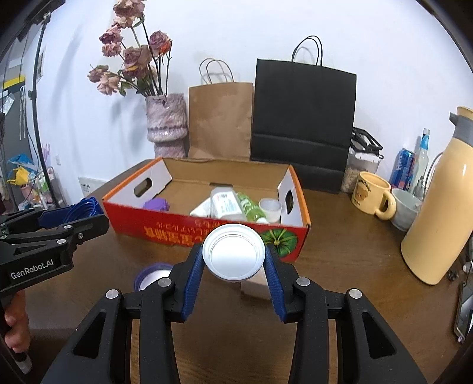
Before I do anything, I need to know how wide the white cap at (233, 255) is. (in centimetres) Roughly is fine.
4

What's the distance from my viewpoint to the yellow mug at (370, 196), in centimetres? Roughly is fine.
34

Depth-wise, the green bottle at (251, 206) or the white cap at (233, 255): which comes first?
white cap

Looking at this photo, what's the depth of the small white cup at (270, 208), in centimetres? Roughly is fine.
33

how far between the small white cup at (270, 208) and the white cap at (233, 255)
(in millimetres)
235

